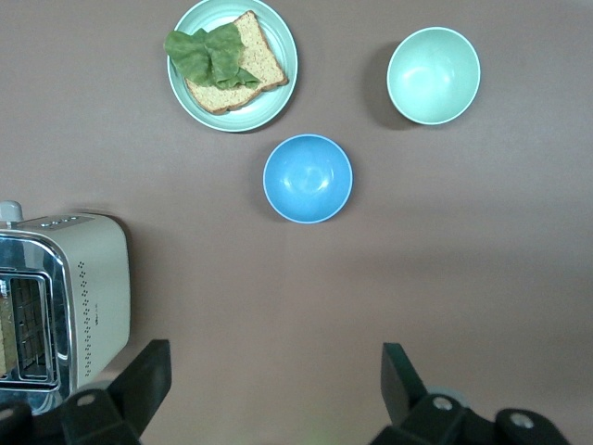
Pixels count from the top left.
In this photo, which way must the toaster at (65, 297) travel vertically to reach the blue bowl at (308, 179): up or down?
up
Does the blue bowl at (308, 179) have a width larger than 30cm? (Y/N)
N
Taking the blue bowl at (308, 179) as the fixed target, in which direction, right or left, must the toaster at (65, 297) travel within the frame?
right
